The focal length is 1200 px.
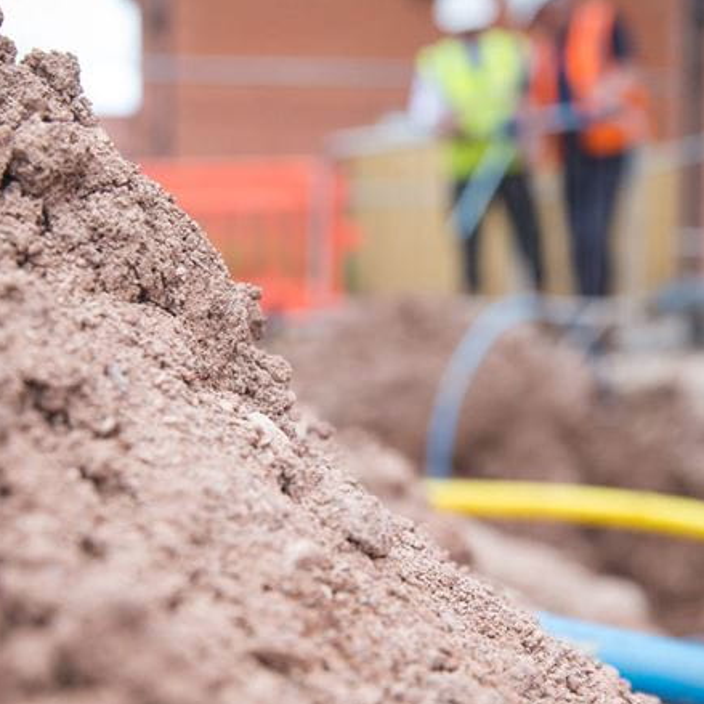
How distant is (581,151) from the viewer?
6.66m

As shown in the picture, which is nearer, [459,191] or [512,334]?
[512,334]

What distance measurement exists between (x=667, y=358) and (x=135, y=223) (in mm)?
5910

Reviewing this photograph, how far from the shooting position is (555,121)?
6.71 meters

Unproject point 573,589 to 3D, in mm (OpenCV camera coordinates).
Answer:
(561, 602, 3049)

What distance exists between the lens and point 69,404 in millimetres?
872

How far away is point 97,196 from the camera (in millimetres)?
1078

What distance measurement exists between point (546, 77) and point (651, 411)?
6.61 feet

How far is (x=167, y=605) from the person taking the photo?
75 centimetres

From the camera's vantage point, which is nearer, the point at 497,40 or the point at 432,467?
the point at 432,467

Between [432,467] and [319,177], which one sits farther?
[319,177]

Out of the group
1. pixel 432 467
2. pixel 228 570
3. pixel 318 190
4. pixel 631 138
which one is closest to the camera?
pixel 228 570

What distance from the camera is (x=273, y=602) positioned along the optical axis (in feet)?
2.73

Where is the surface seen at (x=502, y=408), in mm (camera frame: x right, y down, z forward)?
(692, 258, 5547)

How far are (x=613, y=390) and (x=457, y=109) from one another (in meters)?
1.92

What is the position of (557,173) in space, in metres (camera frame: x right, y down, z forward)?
(1.19, -1.03, 7.06)

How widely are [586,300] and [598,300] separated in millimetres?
76

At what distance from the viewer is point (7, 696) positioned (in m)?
0.62

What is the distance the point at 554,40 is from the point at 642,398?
6.66ft

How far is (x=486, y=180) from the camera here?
6971 mm

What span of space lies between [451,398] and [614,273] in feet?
7.08

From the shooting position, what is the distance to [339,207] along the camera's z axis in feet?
26.0

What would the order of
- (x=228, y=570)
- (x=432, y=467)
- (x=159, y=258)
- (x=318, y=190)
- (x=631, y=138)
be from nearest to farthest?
(x=228, y=570) → (x=159, y=258) → (x=432, y=467) → (x=631, y=138) → (x=318, y=190)
